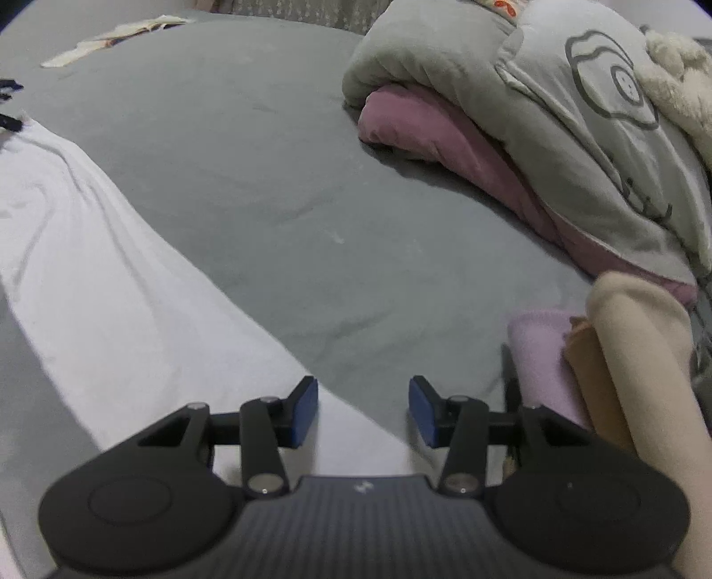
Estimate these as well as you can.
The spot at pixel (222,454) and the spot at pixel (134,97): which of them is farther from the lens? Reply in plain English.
Of the spot at pixel (222,454) and the spot at pixel (134,97), the more remote from the camera is the spot at pixel (134,97).
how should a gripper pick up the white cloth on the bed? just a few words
pinch an edge and lift gently
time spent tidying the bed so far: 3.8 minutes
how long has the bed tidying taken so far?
it has taken 3.8 minutes so far.
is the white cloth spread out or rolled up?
it's spread out across the bed.
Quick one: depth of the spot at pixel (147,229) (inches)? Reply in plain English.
The spot at pixel (147,229) lies at roughly 8 in from the camera.
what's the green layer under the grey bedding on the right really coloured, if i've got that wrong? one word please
pink
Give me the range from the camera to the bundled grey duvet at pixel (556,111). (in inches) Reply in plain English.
The depth of the bundled grey duvet at pixel (556,111) is 10 in.
